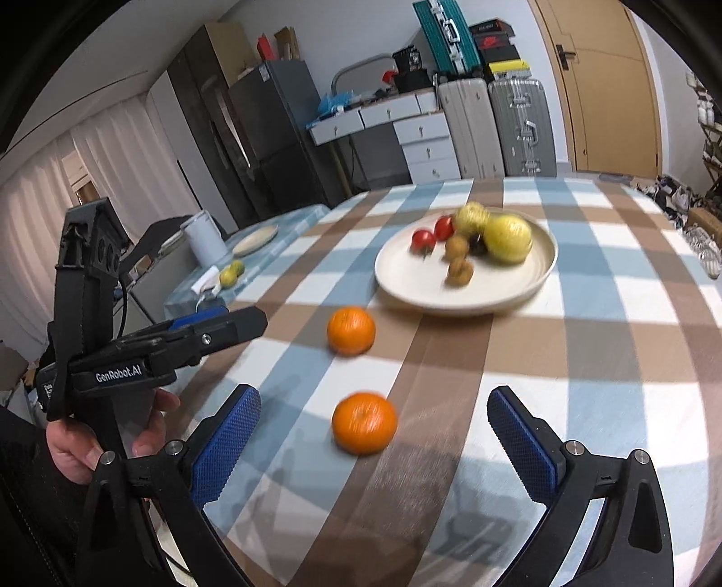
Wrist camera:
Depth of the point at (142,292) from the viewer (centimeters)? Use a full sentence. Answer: The point at (142,292) has a depth from the camera of 96.7 cm.
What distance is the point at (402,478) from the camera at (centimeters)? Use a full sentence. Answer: Seen from the camera, the point at (402,478) lies at a depth of 15.6 cm.
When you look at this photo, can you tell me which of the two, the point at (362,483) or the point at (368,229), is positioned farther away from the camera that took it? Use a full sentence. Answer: Of the point at (362,483) and the point at (368,229), the more distant from the viewpoint is the point at (368,229).
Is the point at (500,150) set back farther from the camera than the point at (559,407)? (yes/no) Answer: yes
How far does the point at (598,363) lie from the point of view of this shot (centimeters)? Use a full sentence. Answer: In camera coordinates, the point at (598,363) has a depth of 15.9 cm.
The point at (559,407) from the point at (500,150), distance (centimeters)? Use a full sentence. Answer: The real-world distance between the point at (559,407) and the point at (500,150) is approximately 202.0 cm.
